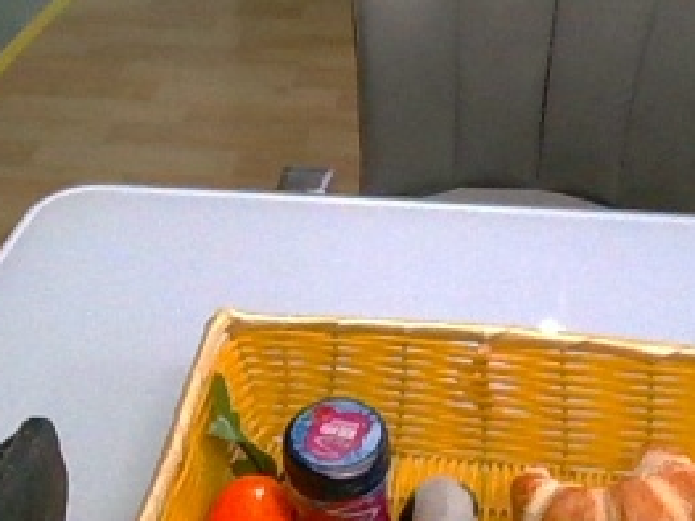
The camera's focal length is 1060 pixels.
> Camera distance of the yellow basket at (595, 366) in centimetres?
Looks like 54.6 centimeters.
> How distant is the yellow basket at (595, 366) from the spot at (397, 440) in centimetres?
Best guess: 11.1 centimeters.
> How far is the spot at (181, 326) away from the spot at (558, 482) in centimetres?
29.4 centimeters or so.
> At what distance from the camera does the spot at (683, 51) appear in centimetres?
It's about 100.0 centimeters away.
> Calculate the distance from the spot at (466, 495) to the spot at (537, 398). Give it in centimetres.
8.3 centimeters or so.
